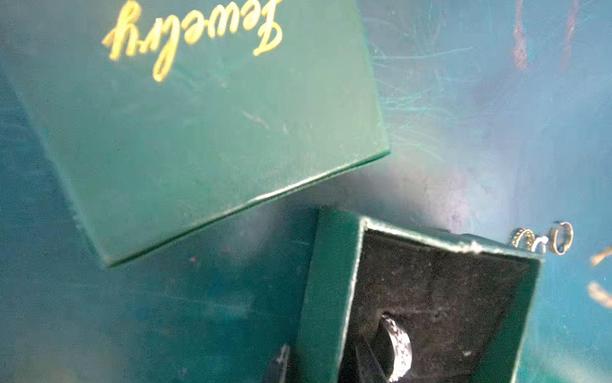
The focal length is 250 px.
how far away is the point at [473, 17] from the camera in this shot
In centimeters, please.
10.5 cm.
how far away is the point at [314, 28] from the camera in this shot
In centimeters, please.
6.8 cm.
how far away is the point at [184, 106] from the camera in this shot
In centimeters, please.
6.0 cm.
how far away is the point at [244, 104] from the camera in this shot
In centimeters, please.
6.4 cm.
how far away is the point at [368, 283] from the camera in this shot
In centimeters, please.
8.7 cm.
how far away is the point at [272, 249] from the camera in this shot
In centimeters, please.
8.5 cm.
